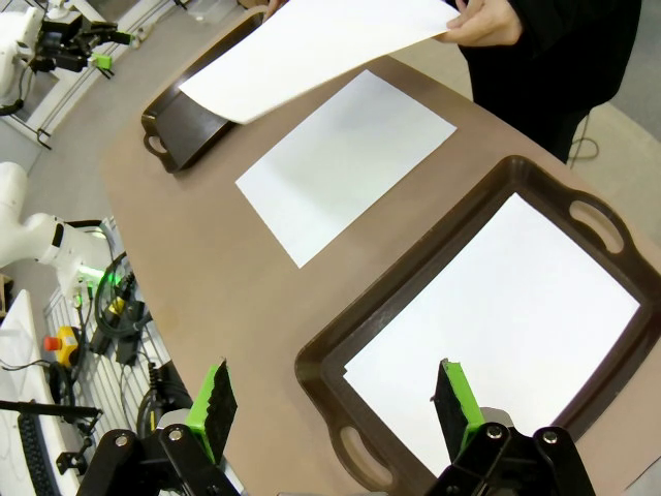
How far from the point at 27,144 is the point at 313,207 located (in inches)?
181.02

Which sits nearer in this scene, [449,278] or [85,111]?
[449,278]

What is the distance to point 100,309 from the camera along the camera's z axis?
79.1 cm

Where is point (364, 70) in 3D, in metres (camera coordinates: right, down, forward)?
(0.055, -0.326, 0.590)

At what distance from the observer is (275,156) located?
587 millimetres

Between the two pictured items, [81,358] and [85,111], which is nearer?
[81,358]

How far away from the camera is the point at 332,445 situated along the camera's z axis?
0.404 meters

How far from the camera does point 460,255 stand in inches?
16.75

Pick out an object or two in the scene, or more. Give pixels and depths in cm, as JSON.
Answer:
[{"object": "matching tray", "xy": [413, 271], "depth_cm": 43.4}]

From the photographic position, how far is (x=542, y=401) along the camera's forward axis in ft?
1.106

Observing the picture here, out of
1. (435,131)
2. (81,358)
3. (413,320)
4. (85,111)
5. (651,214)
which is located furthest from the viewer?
(85,111)

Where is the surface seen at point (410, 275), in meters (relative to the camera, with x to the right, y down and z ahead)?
(0.092, 0.019, 0.435)

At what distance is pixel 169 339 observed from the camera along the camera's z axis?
0.541m

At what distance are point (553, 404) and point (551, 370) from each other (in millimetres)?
38

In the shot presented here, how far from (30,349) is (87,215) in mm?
1841

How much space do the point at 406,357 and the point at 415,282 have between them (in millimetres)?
88

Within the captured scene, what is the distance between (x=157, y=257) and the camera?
2.000ft

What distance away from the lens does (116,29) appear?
0.509m
